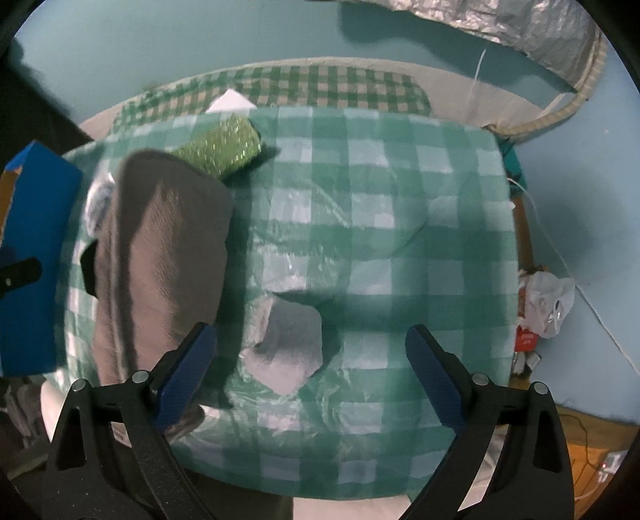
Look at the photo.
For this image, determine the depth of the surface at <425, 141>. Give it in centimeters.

21.0 cm, roughly.

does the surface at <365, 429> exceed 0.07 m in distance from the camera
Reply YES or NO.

YES

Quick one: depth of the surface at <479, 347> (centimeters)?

17.1 cm from the camera.

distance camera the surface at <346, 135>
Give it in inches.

Depth: 8.5 in.

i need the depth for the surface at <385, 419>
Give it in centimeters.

16.5 cm, roughly.

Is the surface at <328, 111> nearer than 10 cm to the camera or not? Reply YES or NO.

NO

